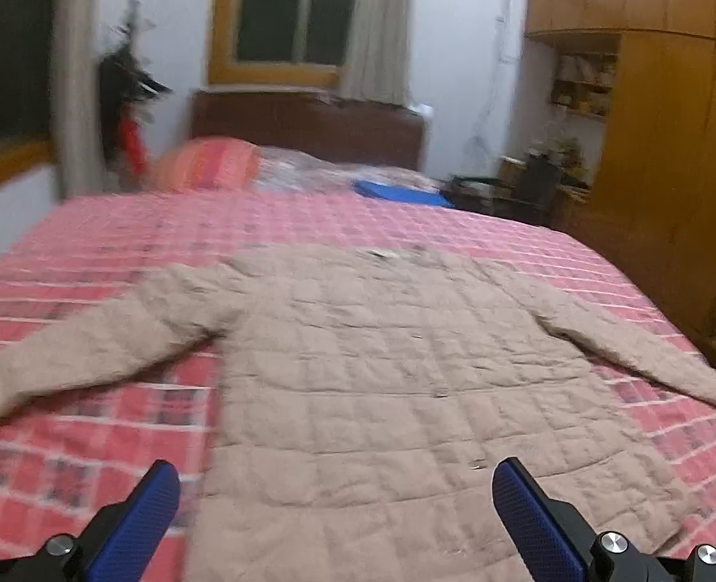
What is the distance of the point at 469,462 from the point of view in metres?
0.298

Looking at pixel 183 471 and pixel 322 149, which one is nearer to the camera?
pixel 183 471

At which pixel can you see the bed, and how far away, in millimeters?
[38, 490], 200 millimeters

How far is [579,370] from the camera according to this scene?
43.9 centimetres

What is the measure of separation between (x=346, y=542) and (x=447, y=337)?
11.46 inches

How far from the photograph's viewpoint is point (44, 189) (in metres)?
1.529

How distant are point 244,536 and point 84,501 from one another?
0.439 feet

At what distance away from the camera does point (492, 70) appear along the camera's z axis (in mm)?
2731

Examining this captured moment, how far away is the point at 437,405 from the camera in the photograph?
1.171 feet

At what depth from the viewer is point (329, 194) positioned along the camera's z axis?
965mm

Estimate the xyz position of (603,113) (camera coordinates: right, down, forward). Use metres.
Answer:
(1.812, -1.390, 2.258)

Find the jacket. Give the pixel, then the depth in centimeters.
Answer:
[368, 414], 33.4 centimeters

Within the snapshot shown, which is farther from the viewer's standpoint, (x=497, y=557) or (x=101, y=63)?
(x=101, y=63)

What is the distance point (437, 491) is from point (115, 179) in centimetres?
273.8

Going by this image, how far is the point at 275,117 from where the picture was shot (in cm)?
276.8

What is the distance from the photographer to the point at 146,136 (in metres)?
2.701

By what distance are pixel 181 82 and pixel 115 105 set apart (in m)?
0.779

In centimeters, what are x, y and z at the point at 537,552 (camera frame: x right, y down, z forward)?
(4.7, 6.3, 7.4)
